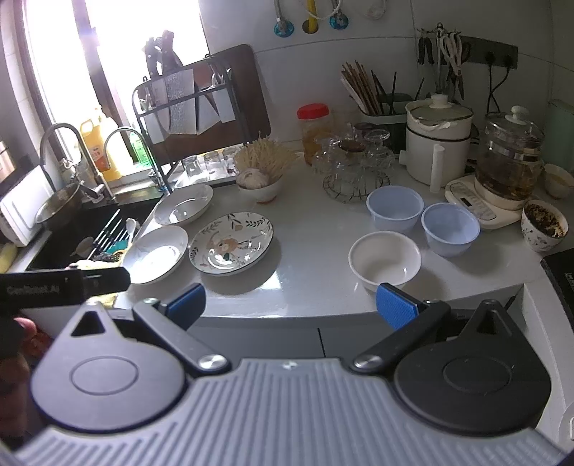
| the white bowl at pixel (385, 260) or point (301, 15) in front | white bowl at pixel (385, 260) |
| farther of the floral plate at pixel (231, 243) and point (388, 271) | floral plate at pixel (231, 243) |
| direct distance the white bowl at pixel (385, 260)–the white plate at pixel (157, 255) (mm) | 507 |
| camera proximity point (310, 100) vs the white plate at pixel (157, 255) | white plate at pixel (157, 255) |
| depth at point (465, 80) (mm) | 624 |
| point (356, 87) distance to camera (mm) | 616 |
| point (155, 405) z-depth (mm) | 37 |
